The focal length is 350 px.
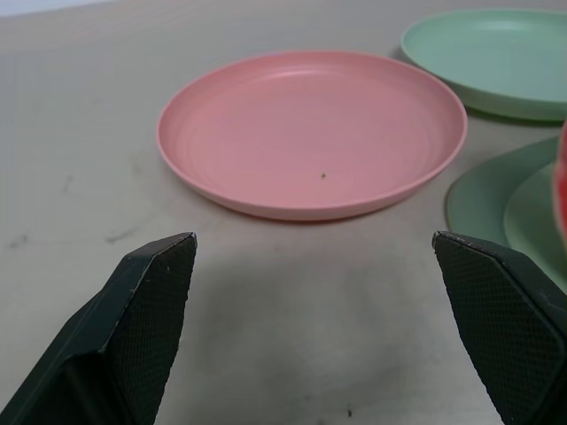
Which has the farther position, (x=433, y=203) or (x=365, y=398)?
(x=433, y=203)

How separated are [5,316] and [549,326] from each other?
19.6 cm

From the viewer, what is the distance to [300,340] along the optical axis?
13.9 cm

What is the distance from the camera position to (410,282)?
15.6 centimetres

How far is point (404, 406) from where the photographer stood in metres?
0.119

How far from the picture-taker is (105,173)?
22.4 cm

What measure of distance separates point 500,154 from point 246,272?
175mm

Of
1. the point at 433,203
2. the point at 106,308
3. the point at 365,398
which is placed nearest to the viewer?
the point at 106,308

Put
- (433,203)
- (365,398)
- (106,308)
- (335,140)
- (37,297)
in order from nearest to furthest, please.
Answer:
(106,308) < (365,398) < (37,297) < (433,203) < (335,140)

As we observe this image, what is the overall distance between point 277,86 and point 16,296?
0.224 meters

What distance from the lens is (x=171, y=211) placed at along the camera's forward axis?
0.197 meters

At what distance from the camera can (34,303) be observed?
6.23 inches

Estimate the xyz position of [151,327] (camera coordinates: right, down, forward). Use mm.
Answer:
(-27, 24, 72)

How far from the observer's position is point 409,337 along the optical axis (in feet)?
0.449

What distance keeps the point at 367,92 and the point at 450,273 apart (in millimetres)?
210

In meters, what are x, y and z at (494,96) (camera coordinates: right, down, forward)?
(0.138, -0.077, 0.225)

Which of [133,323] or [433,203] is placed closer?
[133,323]

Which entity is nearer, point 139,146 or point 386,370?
point 386,370

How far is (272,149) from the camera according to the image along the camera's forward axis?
0.754 feet

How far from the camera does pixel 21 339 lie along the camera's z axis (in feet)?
0.477

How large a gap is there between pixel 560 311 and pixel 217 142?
0.690 ft

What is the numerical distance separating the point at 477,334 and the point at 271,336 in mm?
81

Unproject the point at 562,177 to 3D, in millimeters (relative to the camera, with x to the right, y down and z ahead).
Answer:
(112, -15, 138)
